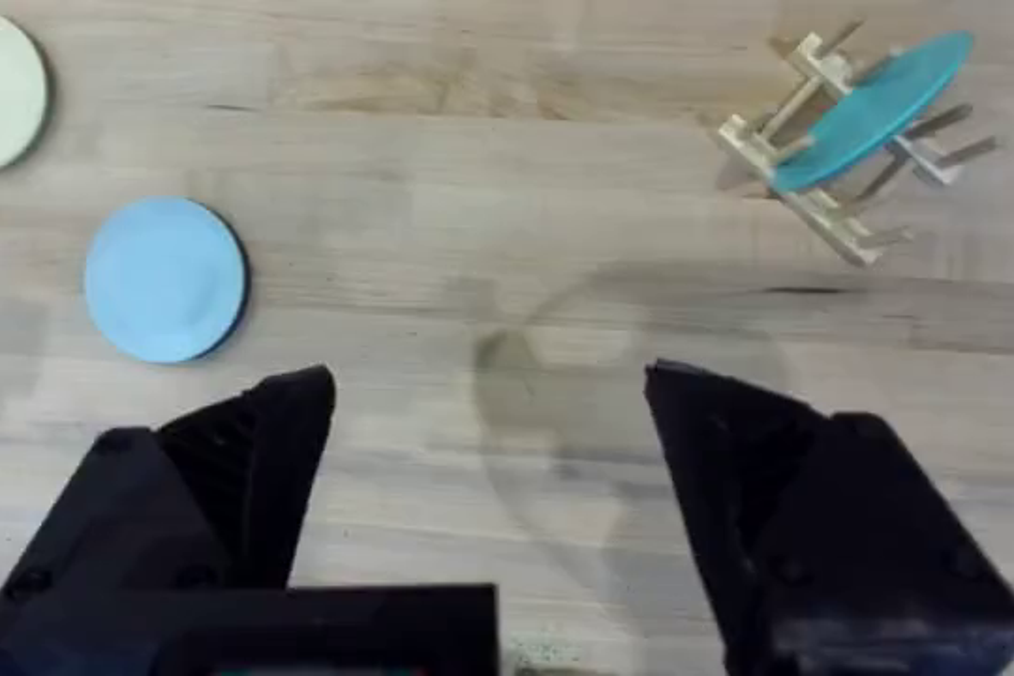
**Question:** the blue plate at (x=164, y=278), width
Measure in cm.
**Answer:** Around 11.9 cm, I'd say.

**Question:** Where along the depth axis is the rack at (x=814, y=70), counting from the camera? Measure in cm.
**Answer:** Approximately 43.3 cm.

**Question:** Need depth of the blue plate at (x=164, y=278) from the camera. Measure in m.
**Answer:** About 0.475 m from the camera.

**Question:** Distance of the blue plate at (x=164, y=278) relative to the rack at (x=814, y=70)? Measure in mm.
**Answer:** Best guess: 450 mm.

